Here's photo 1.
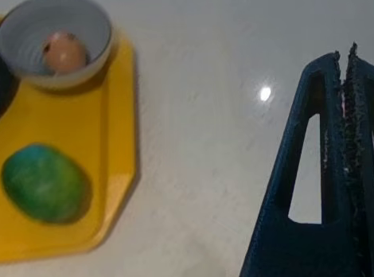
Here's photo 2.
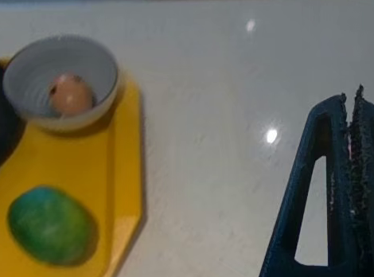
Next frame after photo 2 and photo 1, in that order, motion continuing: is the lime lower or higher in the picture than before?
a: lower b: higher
b
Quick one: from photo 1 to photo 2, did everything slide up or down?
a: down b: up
a
